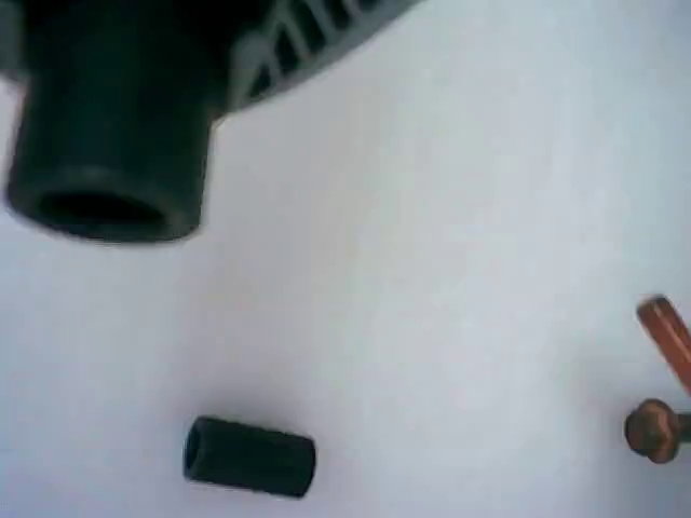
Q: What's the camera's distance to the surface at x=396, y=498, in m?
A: Around 0.270 metres
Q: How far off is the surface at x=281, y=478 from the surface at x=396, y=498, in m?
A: Around 0.064 metres
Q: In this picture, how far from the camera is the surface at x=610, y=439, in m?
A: Around 0.255 metres
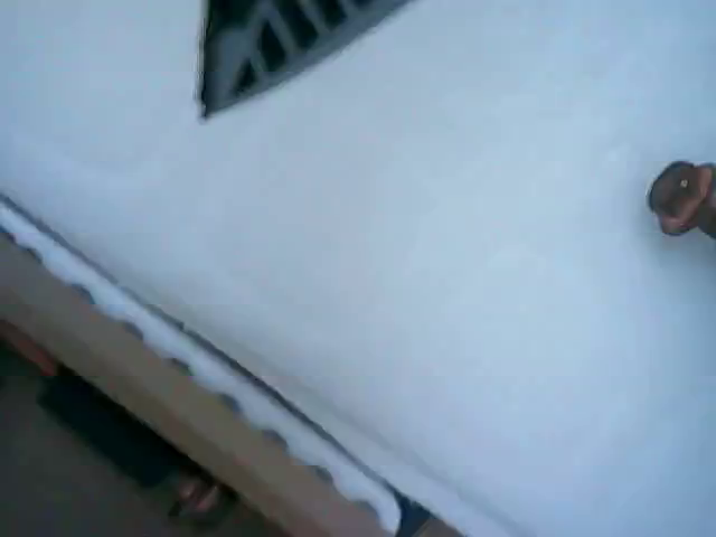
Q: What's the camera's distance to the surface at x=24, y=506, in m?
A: Around 0.268 metres
